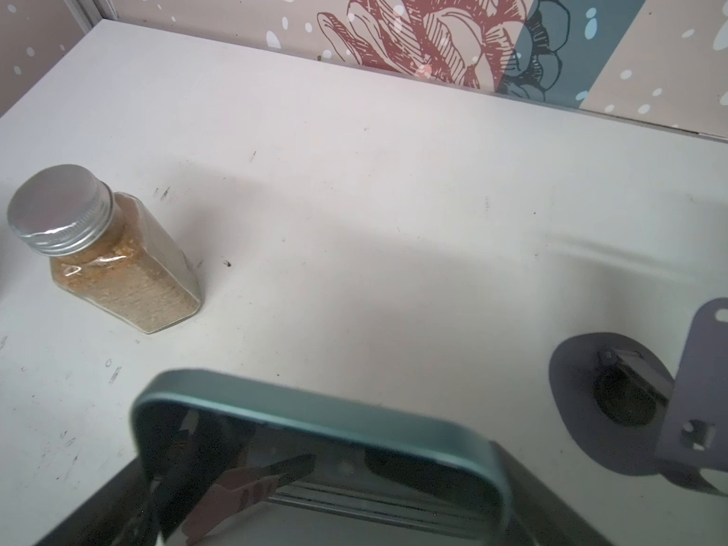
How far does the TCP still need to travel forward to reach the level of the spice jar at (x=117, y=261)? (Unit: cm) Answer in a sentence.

The spice jar at (x=117, y=261) lies ahead of the gripper tips, along the gripper axis, by 9.4 centimeters.

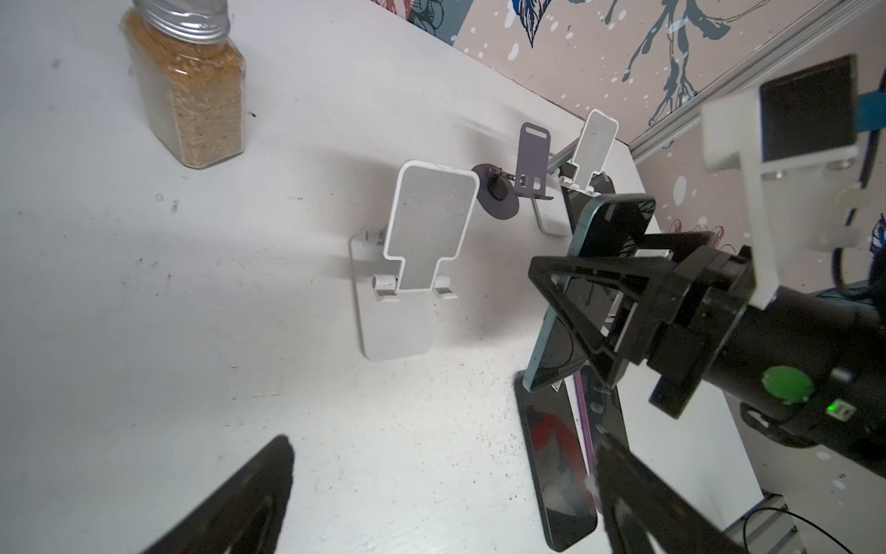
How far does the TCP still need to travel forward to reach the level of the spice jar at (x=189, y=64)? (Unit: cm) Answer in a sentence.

The spice jar at (x=189, y=64) lies ahead of the gripper tips, along the gripper axis, by 15.4 centimeters.

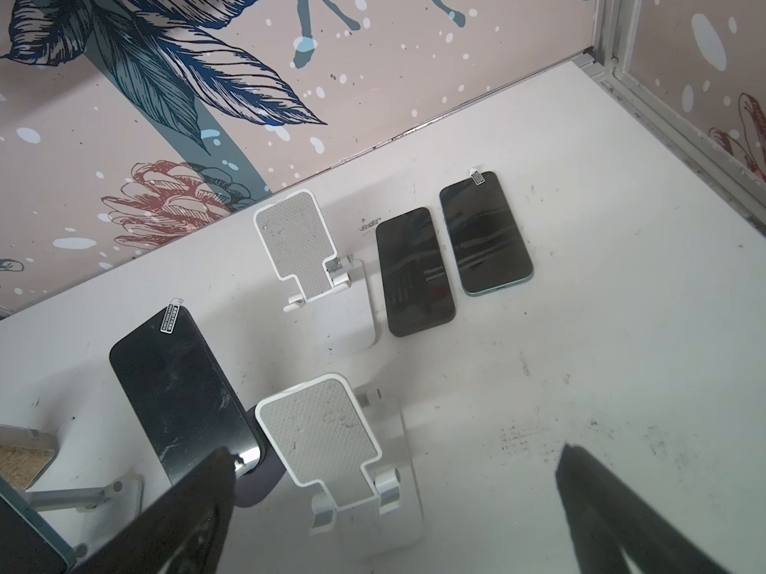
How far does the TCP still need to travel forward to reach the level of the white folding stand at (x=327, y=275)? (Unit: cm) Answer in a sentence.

The white folding stand at (x=327, y=275) lies ahead of the gripper tips, along the gripper axis, by 22.7 centimeters.

